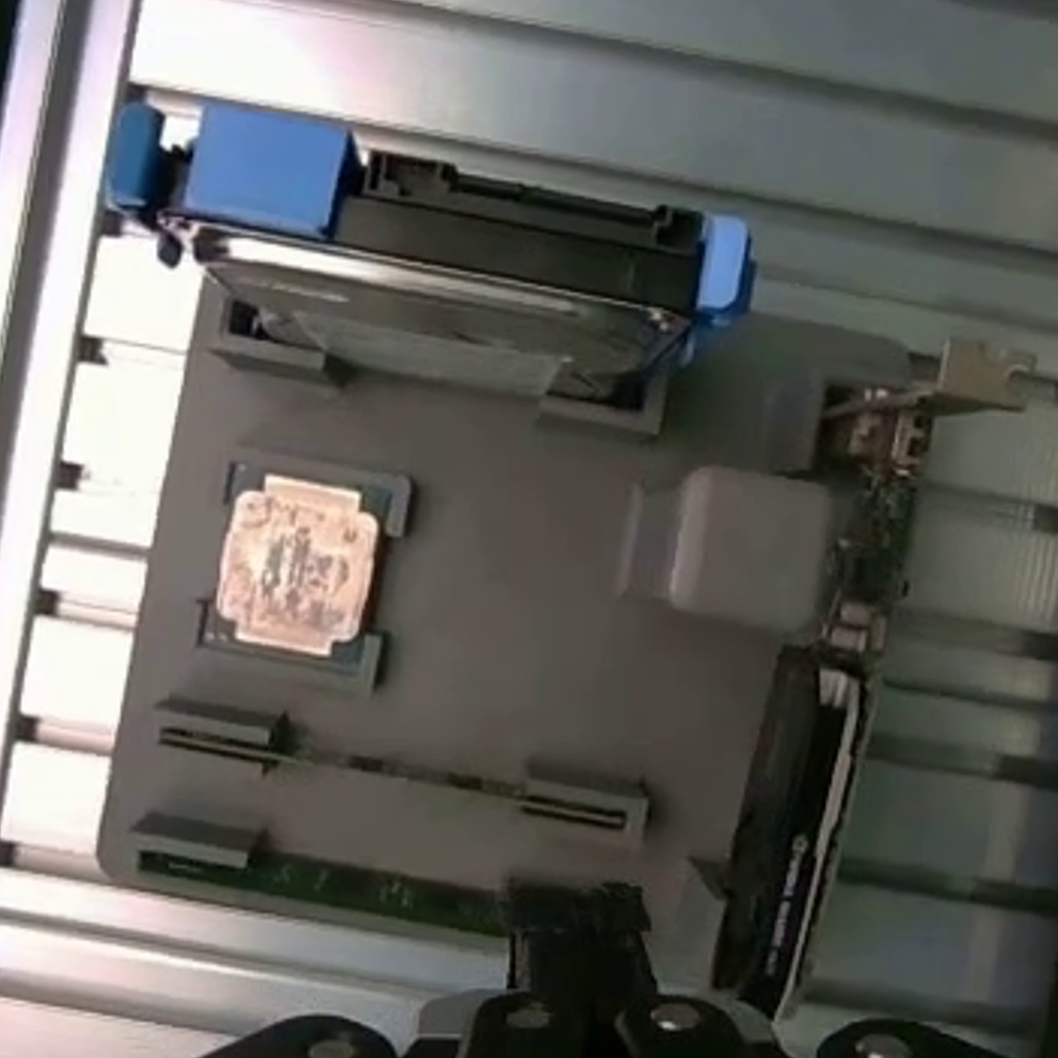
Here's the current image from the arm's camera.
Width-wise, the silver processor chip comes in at 4 cm.
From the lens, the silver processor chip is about 35 cm away.
